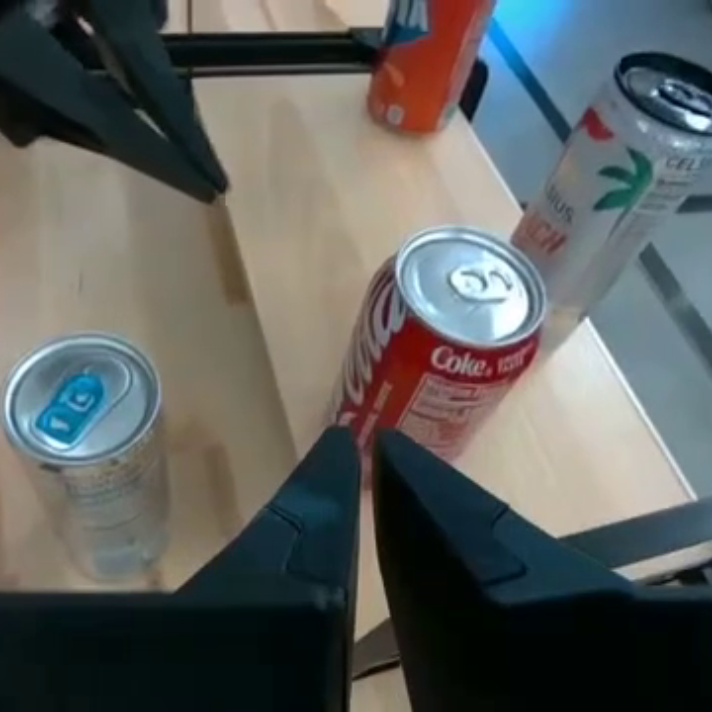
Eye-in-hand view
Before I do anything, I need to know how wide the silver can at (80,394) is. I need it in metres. 0.048 m
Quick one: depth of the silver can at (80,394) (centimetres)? 21.7 cm
